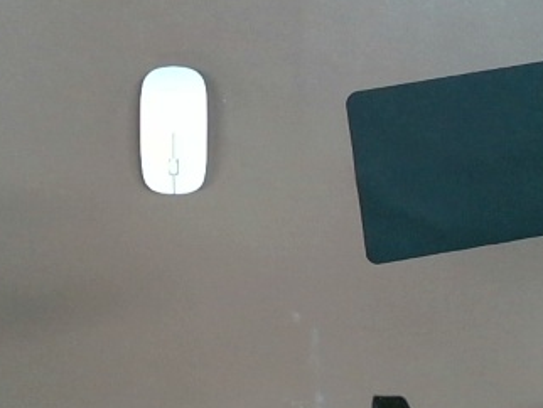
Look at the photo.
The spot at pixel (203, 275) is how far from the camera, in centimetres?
~60.9 cm
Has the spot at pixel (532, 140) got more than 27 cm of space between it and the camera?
yes
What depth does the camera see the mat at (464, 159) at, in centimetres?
~61.2 cm
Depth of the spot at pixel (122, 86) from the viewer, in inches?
~22.2 in
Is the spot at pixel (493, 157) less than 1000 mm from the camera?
yes
